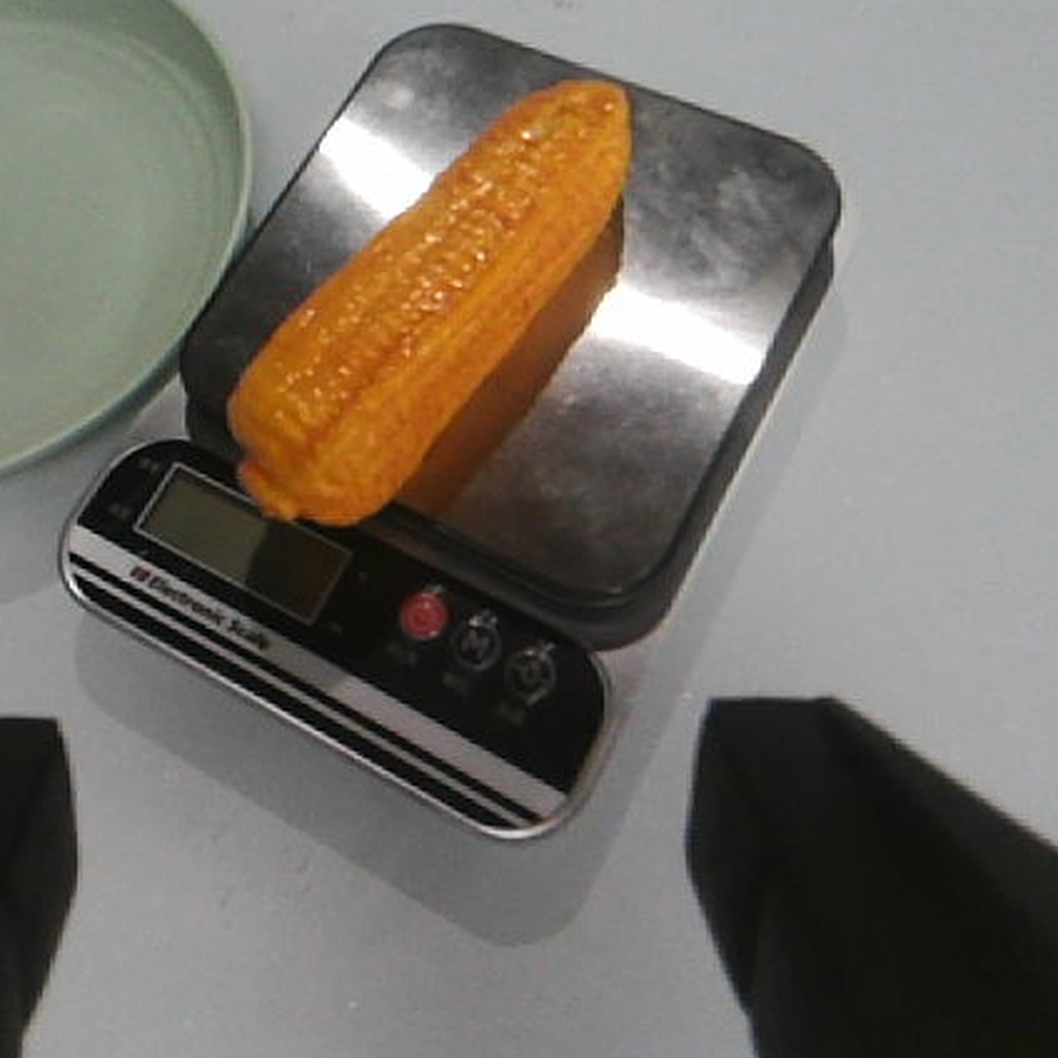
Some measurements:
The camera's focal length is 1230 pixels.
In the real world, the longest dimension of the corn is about 13.5 cm.
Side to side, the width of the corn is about 4.2 cm.
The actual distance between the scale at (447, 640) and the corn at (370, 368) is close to 7.2 cm.
